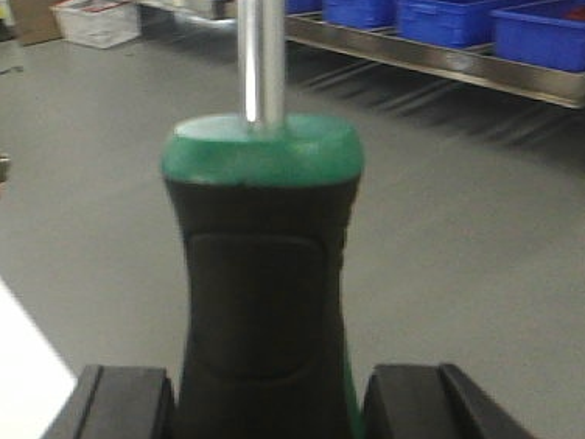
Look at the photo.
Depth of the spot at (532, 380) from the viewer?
About 1.686 metres from the camera.

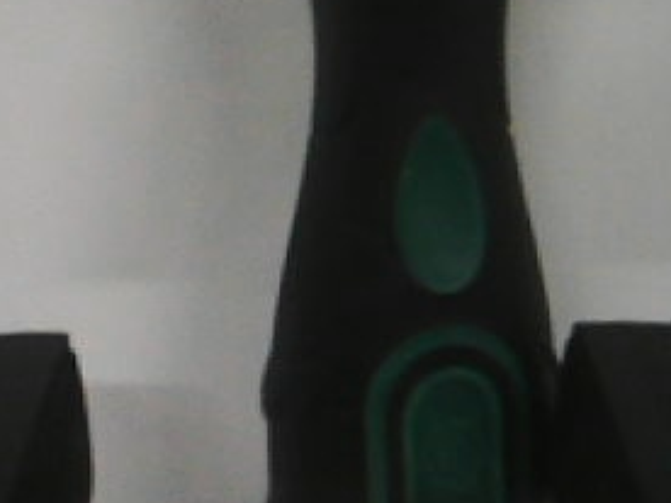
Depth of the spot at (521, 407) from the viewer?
About 0.111 metres from the camera.

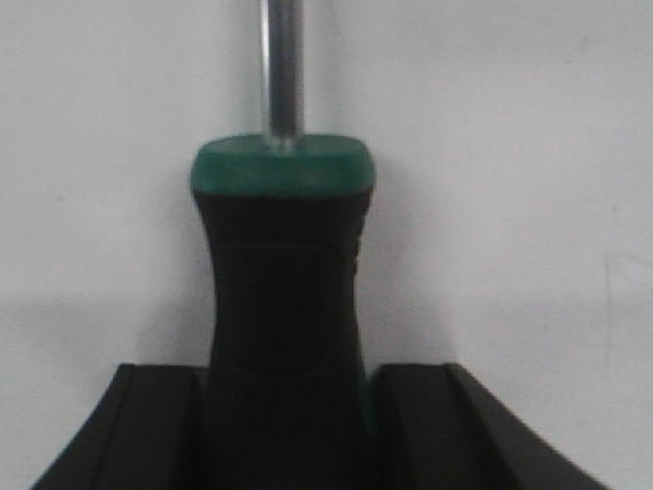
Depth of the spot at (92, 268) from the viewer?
About 0.114 metres from the camera.

